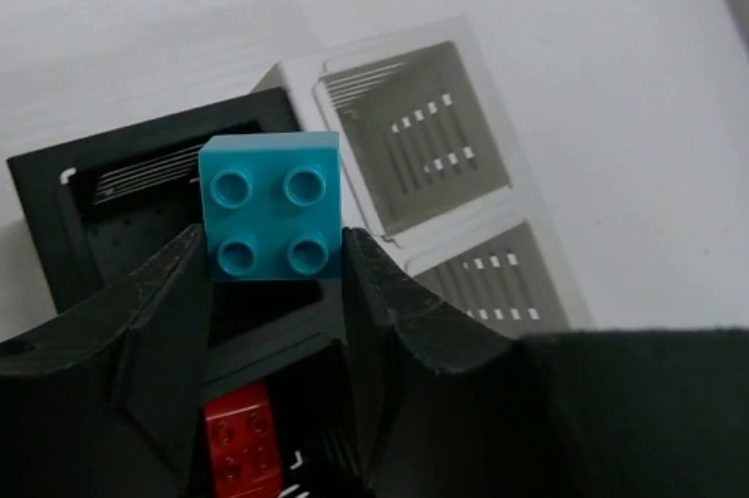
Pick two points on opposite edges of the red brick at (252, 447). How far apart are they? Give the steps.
True span: about 3.2 cm
Endpoints: (210, 453), (278, 444)
Apparent span = sqrt((278 - 210)^2 + (453 - 444)^2) = 69 px
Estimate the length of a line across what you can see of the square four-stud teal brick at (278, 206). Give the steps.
True span: about 3.2 cm
Endpoints: (202, 208), (341, 205)
Apparent span = sqrt((341 - 202)^2 + (208 - 205)^2) = 139 px
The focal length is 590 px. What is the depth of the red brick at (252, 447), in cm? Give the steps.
Distance from the camera = focal length * true span / apparent span = 590 * 3.2 / 69 = 27.4 cm
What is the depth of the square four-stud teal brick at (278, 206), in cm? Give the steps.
Distance from the camera = focal length * true span / apparent span = 590 * 3.2 / 139 = 13.6 cm
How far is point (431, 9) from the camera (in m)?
0.448
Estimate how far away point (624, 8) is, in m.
0.533
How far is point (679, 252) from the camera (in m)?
0.490
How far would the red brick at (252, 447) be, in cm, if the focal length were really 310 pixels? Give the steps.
Distance from the camera = focal length * true span / apparent span = 310 * 3.2 / 69 = 14.4 cm
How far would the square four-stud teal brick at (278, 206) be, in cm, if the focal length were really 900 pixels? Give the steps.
Distance from the camera = focal length * true span / apparent span = 900 * 3.2 / 139 = 20.7 cm
